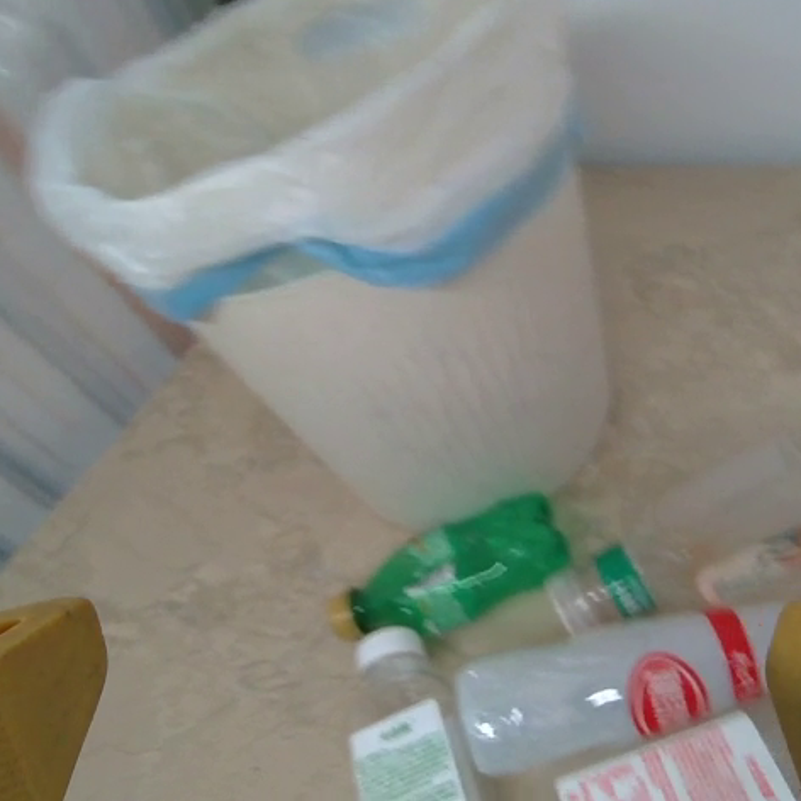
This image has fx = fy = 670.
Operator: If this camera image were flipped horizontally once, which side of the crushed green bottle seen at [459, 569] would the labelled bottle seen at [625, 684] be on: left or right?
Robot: left
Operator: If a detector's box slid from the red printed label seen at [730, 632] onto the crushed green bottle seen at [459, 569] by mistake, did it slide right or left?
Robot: left
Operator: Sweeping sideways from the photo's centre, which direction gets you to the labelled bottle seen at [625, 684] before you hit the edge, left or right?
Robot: right
